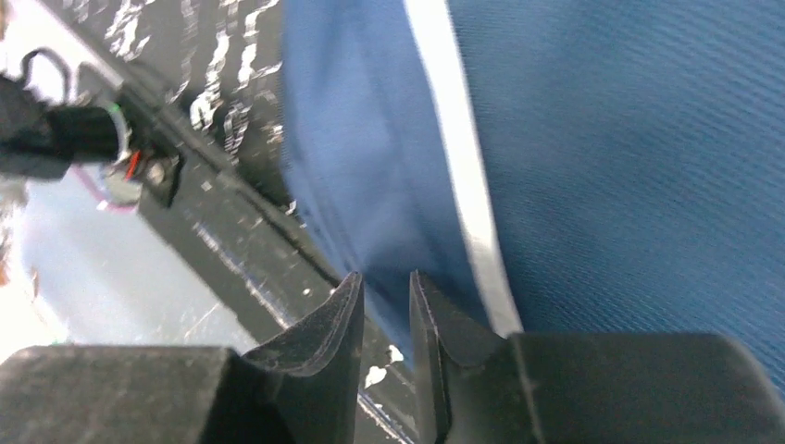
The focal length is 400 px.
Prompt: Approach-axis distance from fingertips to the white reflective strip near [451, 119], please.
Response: ~1.4 inches.

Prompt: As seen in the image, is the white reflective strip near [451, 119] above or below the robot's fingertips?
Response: Above.

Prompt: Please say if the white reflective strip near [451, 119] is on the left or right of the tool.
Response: Right.

